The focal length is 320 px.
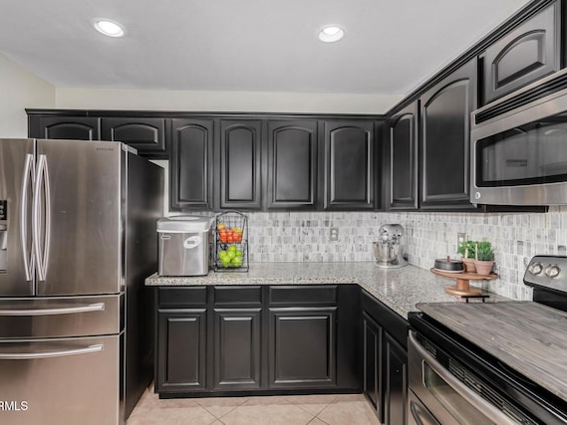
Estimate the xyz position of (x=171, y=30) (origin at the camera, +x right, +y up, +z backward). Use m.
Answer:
(-0.68, 1.11, -1.94)

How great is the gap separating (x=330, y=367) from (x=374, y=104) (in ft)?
7.81

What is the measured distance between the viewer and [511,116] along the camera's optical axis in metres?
1.24

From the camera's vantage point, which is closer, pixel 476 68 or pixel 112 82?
pixel 476 68

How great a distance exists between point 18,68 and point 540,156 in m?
3.32

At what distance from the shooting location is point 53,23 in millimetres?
1859

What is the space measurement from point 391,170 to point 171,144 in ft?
5.97

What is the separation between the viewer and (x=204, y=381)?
7.69 ft

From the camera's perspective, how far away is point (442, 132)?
1832 mm

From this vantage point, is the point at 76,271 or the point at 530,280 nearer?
the point at 530,280

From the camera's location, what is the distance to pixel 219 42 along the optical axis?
6.81 feet

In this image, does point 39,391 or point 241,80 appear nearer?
point 39,391

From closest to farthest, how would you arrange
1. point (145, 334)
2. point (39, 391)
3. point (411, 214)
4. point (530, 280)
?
point (530, 280), point (39, 391), point (145, 334), point (411, 214)

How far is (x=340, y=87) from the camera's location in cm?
289

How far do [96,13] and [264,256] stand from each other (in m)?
2.15

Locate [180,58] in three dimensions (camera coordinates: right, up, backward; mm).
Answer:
(-743, 1116, -2305)

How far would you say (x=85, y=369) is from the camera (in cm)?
196

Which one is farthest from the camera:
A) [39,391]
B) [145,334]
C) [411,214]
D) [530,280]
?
[411,214]

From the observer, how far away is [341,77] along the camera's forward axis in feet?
8.73

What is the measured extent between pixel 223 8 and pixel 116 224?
141 cm

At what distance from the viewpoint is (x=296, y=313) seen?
94.2 inches

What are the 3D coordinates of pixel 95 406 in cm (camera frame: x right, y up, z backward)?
(-117, -120, -196)

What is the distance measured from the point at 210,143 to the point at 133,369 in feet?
5.88
